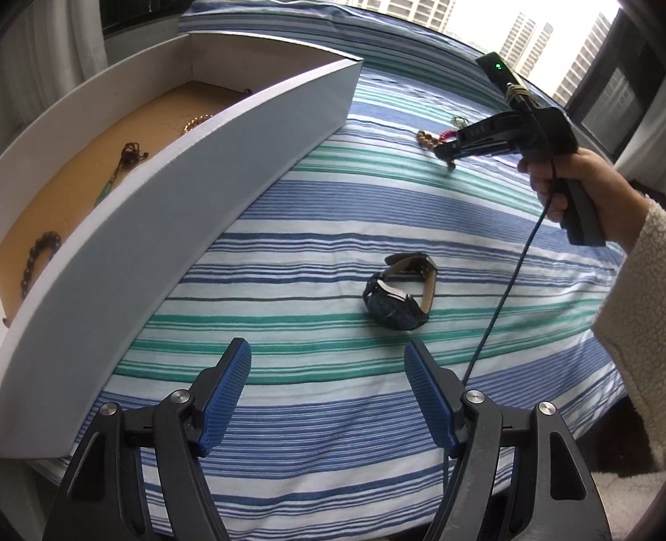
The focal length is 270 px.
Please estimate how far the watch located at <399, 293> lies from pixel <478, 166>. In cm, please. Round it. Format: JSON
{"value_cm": 31}
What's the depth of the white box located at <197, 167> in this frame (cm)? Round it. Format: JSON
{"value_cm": 14}
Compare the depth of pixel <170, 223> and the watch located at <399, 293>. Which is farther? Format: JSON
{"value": "watch located at <399, 293>"}
